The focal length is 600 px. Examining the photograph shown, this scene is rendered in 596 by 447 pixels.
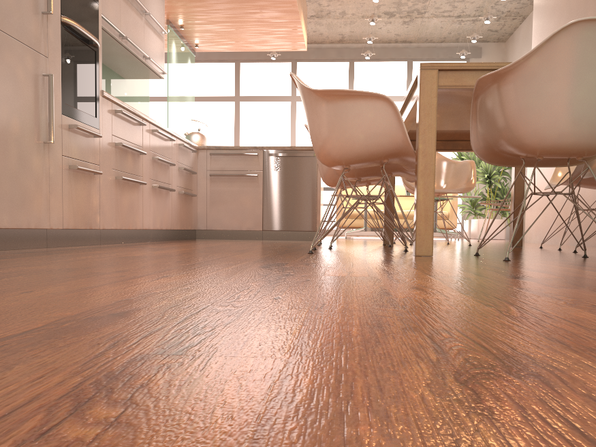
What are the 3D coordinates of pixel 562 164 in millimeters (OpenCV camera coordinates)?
(1196, -264, 2747)

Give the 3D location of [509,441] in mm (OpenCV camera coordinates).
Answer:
(107, 110, 298)

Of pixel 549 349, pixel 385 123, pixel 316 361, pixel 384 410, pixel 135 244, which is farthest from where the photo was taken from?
pixel 135 244

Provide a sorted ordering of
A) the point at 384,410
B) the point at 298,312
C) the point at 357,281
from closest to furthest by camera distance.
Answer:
the point at 384,410, the point at 298,312, the point at 357,281

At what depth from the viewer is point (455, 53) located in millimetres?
10702

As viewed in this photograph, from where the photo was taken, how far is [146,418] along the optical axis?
0.32 meters

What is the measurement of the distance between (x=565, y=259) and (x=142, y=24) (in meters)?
4.13

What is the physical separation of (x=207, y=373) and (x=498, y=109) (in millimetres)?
2260

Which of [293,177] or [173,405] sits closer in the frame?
[173,405]

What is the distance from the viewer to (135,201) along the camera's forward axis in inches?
162

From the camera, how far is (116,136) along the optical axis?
12.4 ft

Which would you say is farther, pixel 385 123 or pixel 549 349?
pixel 385 123

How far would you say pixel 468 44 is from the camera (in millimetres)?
9947

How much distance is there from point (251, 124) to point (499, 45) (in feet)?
14.9

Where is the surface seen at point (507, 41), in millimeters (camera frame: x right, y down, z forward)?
(3585, -3109, 10579)

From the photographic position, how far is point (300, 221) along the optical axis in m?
5.77

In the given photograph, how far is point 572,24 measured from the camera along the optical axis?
7.14 feet

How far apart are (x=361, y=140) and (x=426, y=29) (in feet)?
26.5

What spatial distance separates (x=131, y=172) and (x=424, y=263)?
2.59 metres

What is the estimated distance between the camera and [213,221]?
5838 millimetres

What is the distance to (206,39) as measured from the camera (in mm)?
8222

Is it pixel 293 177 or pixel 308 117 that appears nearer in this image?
pixel 308 117

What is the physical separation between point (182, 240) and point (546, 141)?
11.7 feet
